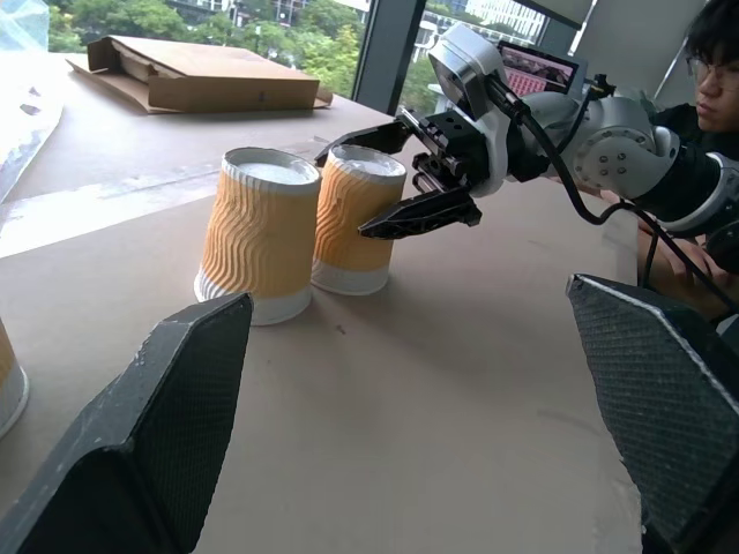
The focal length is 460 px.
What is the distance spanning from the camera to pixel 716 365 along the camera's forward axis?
61mm

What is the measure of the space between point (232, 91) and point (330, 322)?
16.75 inches

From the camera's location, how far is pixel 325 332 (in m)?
0.270

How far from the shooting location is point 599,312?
88 millimetres

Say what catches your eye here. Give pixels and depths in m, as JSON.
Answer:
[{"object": "person", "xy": [716, 68], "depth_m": 0.847}]

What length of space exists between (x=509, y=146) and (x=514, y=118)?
28 mm

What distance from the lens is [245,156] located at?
0.255 m

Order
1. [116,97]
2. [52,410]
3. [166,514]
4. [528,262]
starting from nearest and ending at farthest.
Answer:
[166,514] < [52,410] < [528,262] < [116,97]

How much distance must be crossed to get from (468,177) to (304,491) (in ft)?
0.696

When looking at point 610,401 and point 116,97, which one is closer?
point 610,401

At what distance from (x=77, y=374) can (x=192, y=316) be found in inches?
6.43

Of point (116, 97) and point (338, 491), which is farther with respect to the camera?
point (116, 97)

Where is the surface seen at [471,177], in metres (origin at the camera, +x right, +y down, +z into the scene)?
(0.066, -0.068, 0.302)

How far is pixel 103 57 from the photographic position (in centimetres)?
57.6

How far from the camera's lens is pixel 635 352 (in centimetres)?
7.5

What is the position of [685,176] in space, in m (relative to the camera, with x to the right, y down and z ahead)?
(0.230, -0.077, 0.333)

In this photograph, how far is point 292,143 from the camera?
0.545 metres

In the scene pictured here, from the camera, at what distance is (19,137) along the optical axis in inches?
14.33
